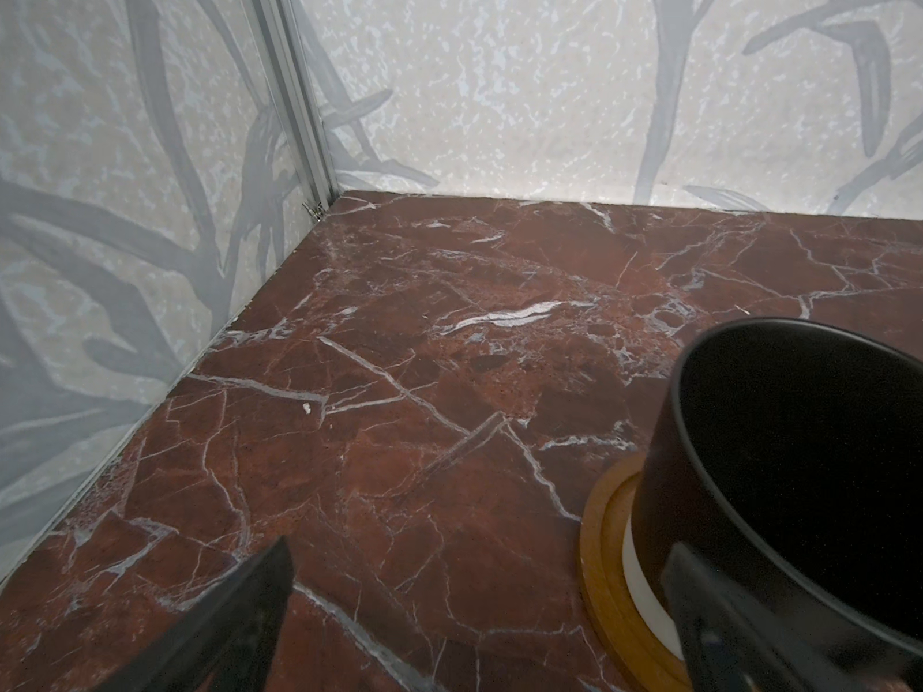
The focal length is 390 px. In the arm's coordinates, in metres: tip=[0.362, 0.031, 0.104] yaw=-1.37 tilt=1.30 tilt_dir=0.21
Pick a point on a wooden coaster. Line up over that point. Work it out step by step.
Wooden coaster: at (601, 540)
Where the gripper would land: (483, 663)
Gap right in the picture ~ 0.056 m
Gap up in the picture ~ 0.040 m
Picture right, in the arm's axes = (cos(yaw), sin(yaw)) = (cos(-1.37), sin(-1.37)) = (0.199, -0.980)
Picture up, in the arm's axes = (-sin(yaw), cos(yaw)) = (0.980, 0.199)
Move = gap right * picture right + gap up * picture up = 0.056 * (0.199, -0.980) + 0.040 * (0.980, 0.199) = (0.050, -0.047) m
Goal = tip + move = (0.362, 0.031) + (0.050, -0.047) = (0.412, -0.016) m
Distance to move = sqrt(0.050**2 + (-0.047)**2) = 0.069 m
Lined up before moving (within 0.02 m)? 0.069 >= 0.02, so no
